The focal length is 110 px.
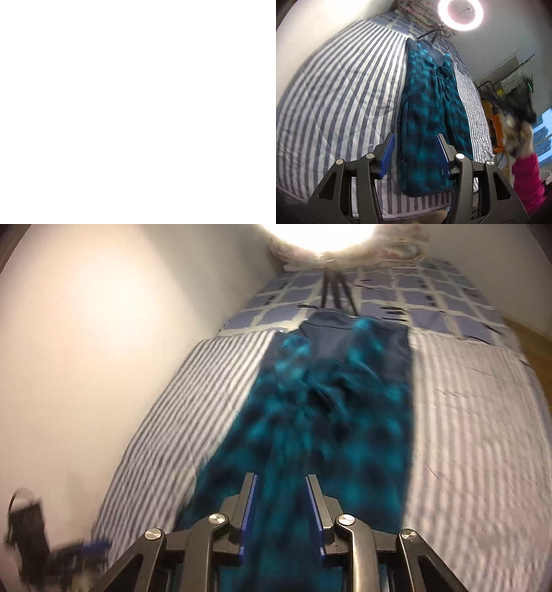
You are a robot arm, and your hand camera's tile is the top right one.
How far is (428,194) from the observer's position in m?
0.165

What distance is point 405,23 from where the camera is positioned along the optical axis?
0.708 m

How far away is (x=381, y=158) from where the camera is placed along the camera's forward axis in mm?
77

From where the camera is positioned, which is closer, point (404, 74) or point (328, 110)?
point (328, 110)

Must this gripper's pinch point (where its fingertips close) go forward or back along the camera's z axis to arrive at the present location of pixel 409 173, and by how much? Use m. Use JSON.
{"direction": "forward", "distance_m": 0.048}

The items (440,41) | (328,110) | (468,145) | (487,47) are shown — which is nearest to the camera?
(328,110)

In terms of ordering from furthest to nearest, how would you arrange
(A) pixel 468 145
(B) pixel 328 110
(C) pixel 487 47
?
(C) pixel 487 47
(A) pixel 468 145
(B) pixel 328 110

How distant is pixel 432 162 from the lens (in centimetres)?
21.8

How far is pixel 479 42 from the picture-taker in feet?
4.350

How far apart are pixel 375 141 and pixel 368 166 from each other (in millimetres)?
153

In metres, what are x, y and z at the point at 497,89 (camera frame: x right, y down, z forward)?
(1.932, -0.442, 1.815)

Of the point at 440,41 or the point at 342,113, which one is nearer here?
the point at 342,113

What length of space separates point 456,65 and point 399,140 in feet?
2.834

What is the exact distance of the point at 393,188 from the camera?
0.173 metres

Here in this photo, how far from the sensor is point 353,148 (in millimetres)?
176

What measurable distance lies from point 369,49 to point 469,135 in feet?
1.620

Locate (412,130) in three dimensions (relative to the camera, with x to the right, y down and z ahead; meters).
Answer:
(-0.003, 0.046, 0.220)

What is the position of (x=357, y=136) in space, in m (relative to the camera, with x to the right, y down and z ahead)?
(-0.117, 0.058, 0.193)

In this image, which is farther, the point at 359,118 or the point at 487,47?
the point at 487,47

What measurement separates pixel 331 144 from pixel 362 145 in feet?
0.224

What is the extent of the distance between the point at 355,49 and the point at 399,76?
0.641 ft

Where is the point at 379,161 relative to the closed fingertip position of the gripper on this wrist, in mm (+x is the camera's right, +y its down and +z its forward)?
(-28, 8, -56)

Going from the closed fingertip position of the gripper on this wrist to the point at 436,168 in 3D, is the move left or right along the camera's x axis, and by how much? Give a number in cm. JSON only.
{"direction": "right", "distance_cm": 5.6}

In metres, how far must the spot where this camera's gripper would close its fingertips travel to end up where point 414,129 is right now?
0.094

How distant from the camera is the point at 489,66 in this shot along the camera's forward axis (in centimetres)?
172.3

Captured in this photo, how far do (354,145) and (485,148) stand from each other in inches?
23.68

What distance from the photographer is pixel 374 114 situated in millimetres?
235
